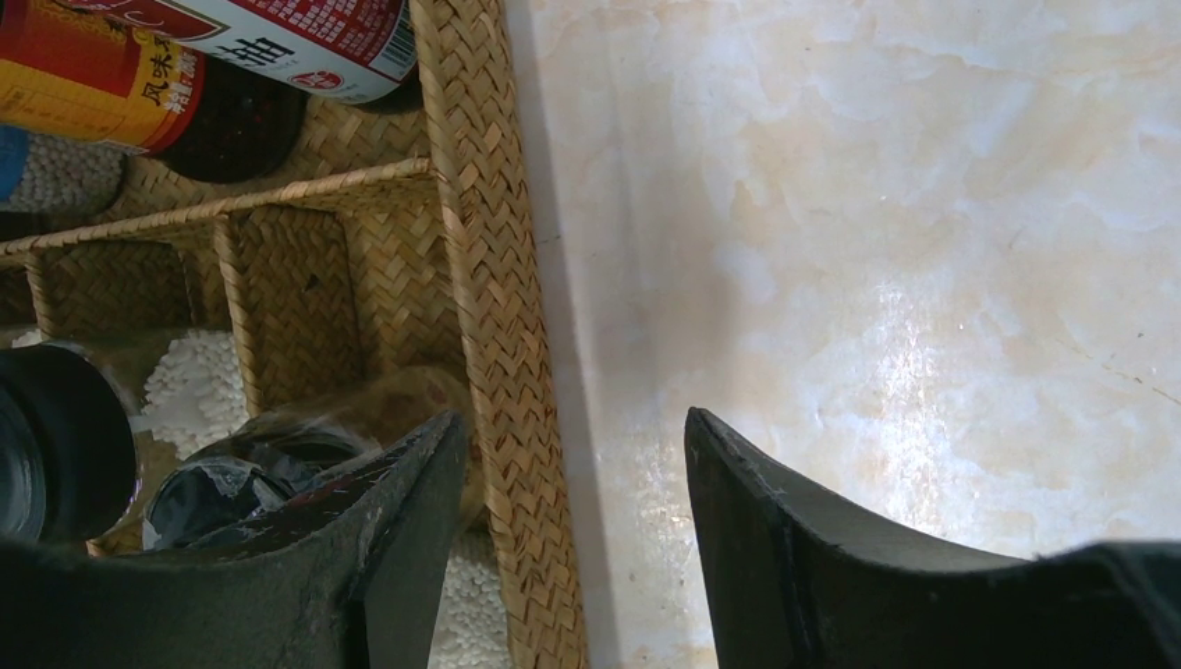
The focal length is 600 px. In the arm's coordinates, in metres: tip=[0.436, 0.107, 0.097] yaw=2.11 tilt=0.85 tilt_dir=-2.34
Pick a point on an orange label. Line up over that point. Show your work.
Orange label: at (100, 82)
Where the gripper would land: (637, 382)
Error right in the image ≈ -0.136 m
Error up in the image ≈ 0.091 m
Image right, in the arm's axes = (cos(yaw), sin(yaw)) = (cos(2.11), sin(2.11)) = (-0.513, 0.858)
Image up, in the arm's axes = (-sin(yaw), cos(yaw)) = (-0.858, -0.513)
Move = error right · image right + error up · image up = -0.136 · (-0.513, 0.858) + 0.091 · (-0.858, -0.513) = (-0.008, -0.163) m
New position = tip + move = (0.436, 0.107) + (-0.008, -0.163) = (0.428, -0.056) m
Length of the move = √((-0.008)² + (-0.163)²) = 0.163 m
Lined up already (within 0.02 m)? 0.163 ≥ 0.02, so no
